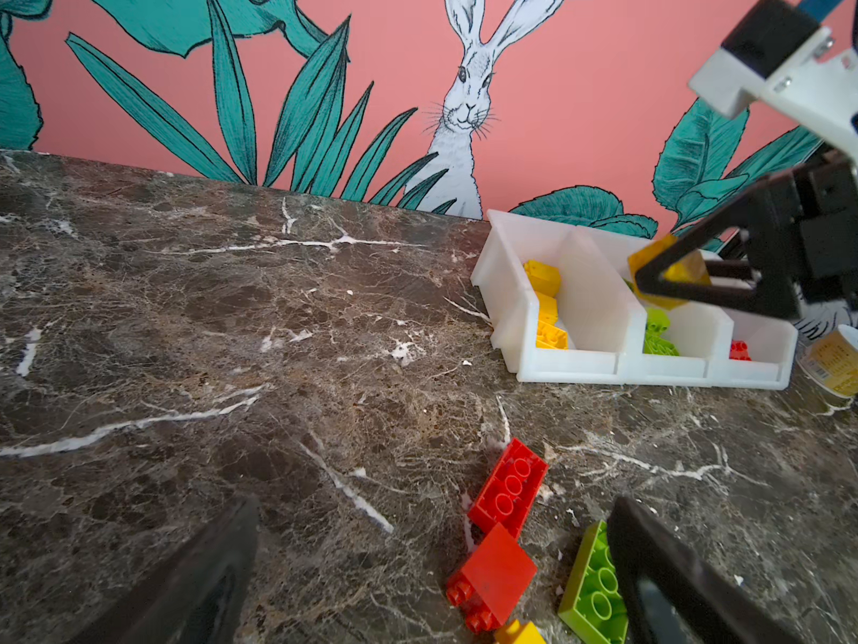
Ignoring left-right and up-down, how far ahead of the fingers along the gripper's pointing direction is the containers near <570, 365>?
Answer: Roughly 212 mm.
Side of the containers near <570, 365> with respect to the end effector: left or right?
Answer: Going by the photo, right.
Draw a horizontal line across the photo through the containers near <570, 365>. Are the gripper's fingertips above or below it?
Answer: In the photo, the gripper's fingertips are below the containers near <570, 365>.
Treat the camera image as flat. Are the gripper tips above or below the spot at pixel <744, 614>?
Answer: The gripper tips appear above the spot at pixel <744, 614> in the camera image.
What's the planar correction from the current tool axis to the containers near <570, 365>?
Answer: The gripper should go 130 mm to the right and 103 mm down.
